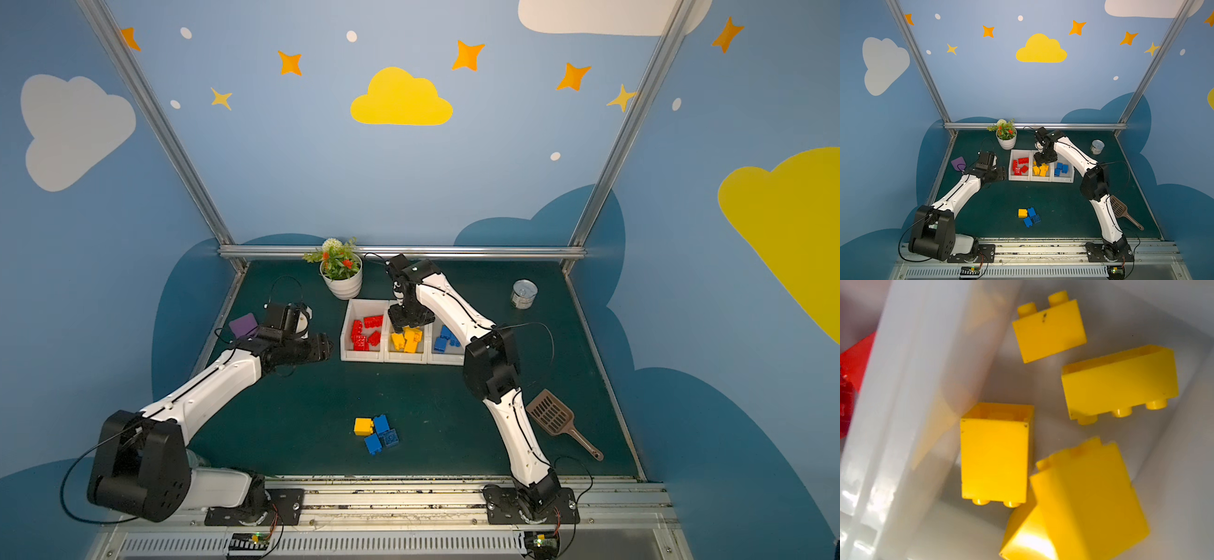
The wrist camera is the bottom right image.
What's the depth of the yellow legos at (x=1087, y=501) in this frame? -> 117 mm
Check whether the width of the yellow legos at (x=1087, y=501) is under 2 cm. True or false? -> false
